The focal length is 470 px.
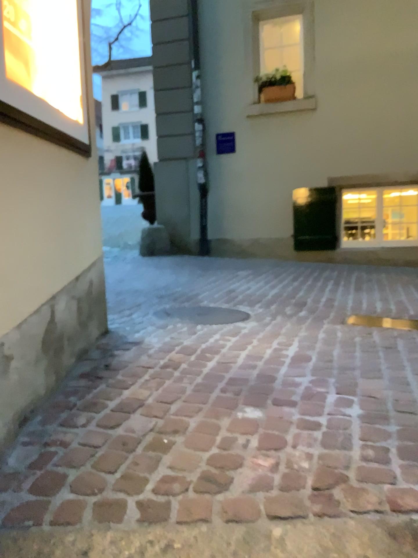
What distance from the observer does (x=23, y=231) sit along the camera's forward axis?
1648 millimetres

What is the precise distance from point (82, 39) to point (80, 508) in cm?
214

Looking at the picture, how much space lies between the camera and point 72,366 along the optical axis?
6.95 feet

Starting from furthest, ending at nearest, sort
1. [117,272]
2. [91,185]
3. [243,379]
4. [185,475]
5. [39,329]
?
[117,272] → [91,185] → [243,379] → [39,329] → [185,475]

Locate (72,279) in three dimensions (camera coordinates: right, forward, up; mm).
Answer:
(-634, 2172, -28)

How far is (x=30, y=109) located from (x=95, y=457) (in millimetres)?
1182

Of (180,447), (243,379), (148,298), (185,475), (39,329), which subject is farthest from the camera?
(148,298)

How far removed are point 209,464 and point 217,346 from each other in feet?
3.76

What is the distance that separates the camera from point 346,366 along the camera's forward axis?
216cm

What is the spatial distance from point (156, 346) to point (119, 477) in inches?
46.2

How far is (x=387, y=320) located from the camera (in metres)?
3.13

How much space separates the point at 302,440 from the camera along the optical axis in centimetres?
148

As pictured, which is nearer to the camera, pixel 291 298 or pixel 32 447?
pixel 32 447

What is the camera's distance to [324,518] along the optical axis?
113cm

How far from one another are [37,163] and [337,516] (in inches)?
60.2

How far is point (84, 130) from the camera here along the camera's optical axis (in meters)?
2.29

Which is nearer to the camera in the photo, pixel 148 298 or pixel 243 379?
pixel 243 379

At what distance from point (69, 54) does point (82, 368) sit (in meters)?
1.49

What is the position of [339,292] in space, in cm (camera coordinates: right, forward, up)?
(119, 423, -17)

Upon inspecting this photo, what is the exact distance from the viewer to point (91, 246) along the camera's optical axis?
246 cm

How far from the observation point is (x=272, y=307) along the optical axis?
3574mm

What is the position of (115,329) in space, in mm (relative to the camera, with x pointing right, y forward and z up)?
(-555, 2795, -336)
